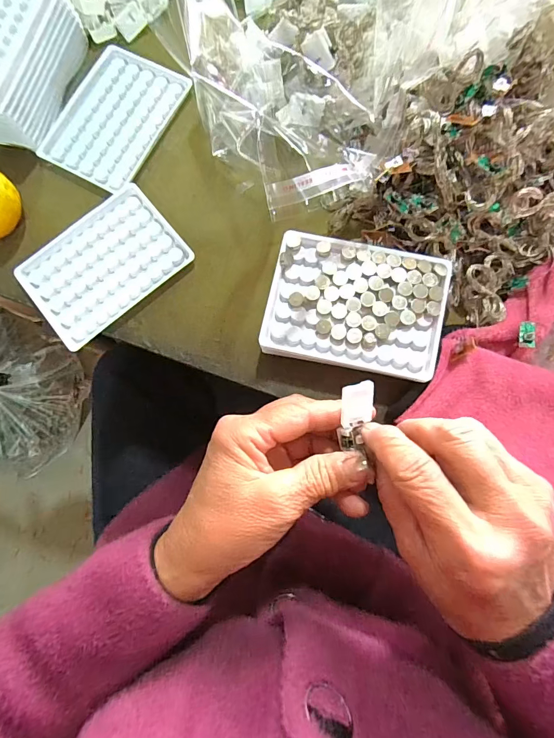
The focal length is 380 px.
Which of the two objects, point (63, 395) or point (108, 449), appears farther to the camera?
point (63, 395)

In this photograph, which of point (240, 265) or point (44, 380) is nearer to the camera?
point (240, 265)

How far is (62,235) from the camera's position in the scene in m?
0.33

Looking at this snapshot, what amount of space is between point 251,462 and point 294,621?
108 millimetres

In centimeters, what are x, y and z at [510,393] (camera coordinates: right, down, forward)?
(17.4, 1.8, 28.5)

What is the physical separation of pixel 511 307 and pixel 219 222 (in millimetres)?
250

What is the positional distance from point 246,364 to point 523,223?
24.2cm

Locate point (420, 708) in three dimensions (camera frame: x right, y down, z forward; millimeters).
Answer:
(81, 191, 214)

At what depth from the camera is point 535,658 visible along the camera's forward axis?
18.0cm

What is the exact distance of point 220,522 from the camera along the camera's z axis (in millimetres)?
200

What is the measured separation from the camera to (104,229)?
333 millimetres

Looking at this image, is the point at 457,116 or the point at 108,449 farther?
the point at 108,449

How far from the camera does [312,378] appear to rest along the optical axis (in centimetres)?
31.2

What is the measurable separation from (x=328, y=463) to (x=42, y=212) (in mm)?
332

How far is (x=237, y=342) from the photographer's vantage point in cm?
31.5

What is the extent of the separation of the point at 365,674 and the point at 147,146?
0.43 m

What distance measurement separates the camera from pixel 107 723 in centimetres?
18.4

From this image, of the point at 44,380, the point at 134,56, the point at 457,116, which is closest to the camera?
the point at 457,116

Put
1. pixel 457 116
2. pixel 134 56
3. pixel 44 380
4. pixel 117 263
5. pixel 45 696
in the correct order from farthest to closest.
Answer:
pixel 44 380, pixel 134 56, pixel 117 263, pixel 457 116, pixel 45 696

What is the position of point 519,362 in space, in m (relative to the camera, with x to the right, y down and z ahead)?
(0.181, -0.005, 0.285)

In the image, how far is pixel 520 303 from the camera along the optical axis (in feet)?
0.98

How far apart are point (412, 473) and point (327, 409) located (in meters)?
0.06

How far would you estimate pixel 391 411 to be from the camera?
299 millimetres
